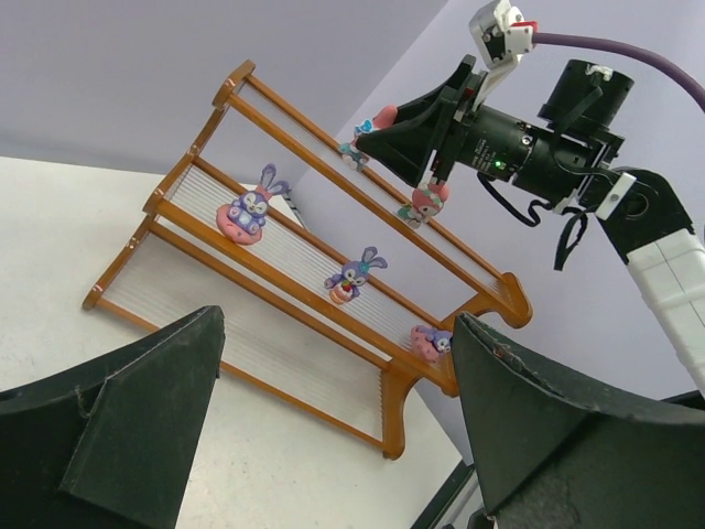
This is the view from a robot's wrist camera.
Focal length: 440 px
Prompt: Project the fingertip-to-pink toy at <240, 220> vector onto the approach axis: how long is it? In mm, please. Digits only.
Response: 286

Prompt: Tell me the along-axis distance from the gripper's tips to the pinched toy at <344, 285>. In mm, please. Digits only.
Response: 262

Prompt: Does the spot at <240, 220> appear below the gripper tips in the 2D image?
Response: no

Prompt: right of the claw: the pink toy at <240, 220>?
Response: no

